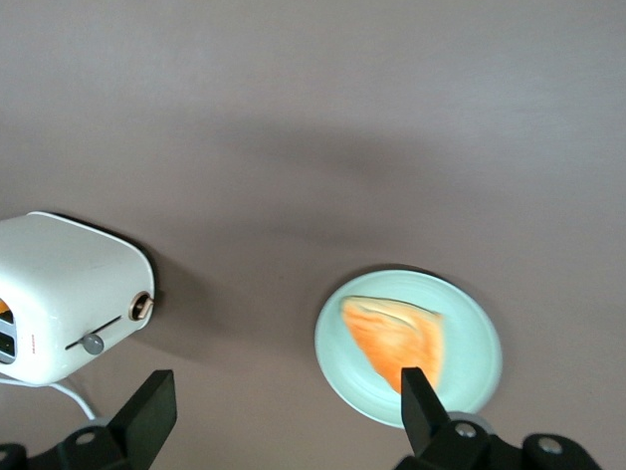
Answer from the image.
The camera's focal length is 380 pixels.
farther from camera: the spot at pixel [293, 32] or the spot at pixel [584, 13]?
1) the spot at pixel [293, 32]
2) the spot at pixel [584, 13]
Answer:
1
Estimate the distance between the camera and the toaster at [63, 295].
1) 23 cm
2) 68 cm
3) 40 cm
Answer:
3
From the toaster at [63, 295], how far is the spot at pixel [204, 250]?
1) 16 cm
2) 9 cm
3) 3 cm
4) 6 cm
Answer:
1
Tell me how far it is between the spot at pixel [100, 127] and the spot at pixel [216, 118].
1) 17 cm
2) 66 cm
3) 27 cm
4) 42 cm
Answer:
1
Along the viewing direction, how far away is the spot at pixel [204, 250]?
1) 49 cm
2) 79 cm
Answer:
1
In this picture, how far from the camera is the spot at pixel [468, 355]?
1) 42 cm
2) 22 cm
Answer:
1
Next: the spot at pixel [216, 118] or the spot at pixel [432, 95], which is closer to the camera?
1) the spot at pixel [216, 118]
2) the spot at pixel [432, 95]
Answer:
2
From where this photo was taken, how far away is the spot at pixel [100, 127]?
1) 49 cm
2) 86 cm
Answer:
1
